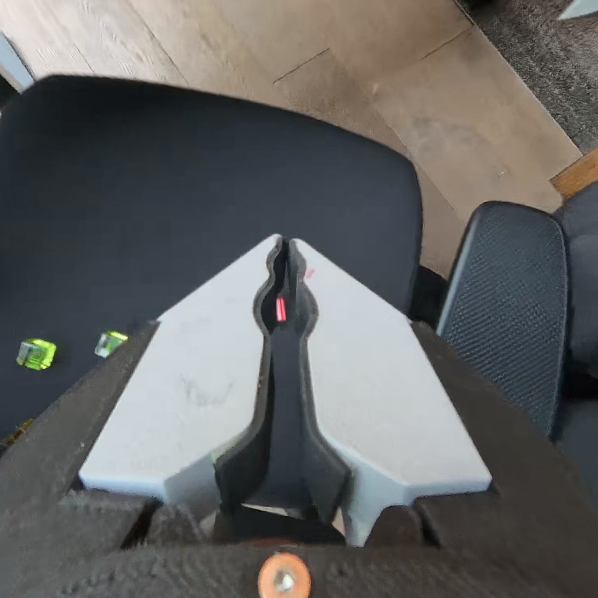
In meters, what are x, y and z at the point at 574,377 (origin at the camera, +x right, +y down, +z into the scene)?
(0.197, 0.056, 0.317)

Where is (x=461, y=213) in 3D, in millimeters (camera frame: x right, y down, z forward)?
(371, -198, 993)

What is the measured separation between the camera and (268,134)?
0.506m

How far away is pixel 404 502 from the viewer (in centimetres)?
6.4

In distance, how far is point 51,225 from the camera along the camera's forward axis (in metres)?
0.479

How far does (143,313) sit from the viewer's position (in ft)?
1.596

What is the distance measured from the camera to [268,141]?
0.505 m

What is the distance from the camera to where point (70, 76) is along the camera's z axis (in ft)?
1.654

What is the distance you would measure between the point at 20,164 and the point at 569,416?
0.580 m

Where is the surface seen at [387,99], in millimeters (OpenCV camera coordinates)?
(208, -474, 1009)

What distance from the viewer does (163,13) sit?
3.269ft

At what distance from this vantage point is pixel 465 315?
30.3 centimetres

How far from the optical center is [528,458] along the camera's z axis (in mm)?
70

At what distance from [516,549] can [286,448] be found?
45.0cm
